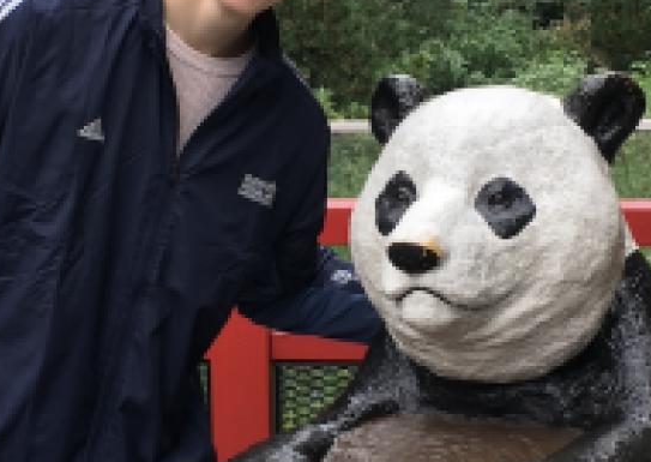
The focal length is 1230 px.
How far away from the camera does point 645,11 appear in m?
9.61

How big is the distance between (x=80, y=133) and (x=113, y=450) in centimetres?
52

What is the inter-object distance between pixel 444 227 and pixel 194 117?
0.47m

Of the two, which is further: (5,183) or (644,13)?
(644,13)

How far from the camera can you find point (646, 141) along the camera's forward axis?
438 centimetres

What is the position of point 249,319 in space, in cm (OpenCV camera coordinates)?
(-17, 19, 270)

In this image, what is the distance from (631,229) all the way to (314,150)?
2.68ft

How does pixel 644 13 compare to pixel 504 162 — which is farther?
pixel 644 13

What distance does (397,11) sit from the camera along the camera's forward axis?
32.9ft

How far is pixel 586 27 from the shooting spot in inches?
442

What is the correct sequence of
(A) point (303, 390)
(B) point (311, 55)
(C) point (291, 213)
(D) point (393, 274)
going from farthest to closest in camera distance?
(B) point (311, 55), (A) point (303, 390), (C) point (291, 213), (D) point (393, 274)

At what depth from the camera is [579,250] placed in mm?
1869

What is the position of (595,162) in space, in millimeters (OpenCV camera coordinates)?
(419, -107, 1933)

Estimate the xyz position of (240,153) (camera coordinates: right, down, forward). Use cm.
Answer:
(-14, -13, 201)

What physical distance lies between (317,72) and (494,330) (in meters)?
6.69

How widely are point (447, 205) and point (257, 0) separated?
0.42 metres

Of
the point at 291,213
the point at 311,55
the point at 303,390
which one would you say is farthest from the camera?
the point at 311,55

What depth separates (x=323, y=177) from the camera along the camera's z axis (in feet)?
7.27

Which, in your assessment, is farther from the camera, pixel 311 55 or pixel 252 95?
pixel 311 55

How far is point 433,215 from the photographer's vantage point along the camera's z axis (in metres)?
1.81

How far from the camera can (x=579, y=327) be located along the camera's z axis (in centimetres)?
194

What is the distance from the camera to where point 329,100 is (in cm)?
820

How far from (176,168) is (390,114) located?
0.40m
